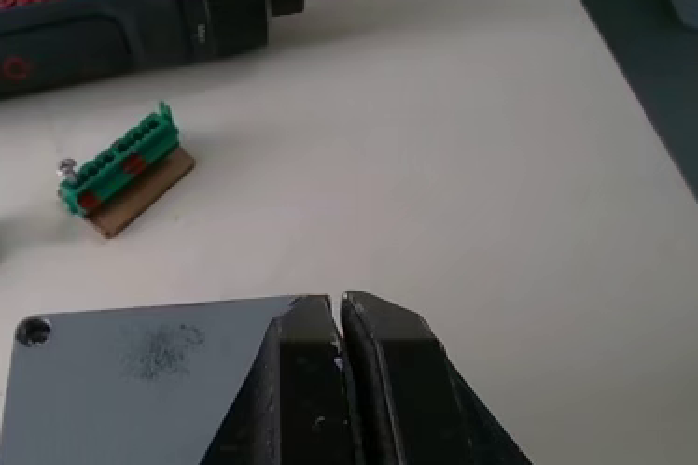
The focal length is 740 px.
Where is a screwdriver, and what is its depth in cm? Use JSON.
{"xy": [187, 10], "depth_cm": 26.8}
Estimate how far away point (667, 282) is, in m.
0.227
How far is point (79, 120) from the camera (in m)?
0.283
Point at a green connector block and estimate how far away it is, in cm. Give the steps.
Position in the image: (150, 140)
Opposite edges: (68, 205), (172, 123)
Apparent size = √((172 - 68)² + (205 - 123)²) = 132 px
Physical size ≈ 4.6 cm
Depth = focal length × physical size / apparent size = 740 × 4.6 / 132 = 25.8 cm
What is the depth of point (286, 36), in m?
0.301
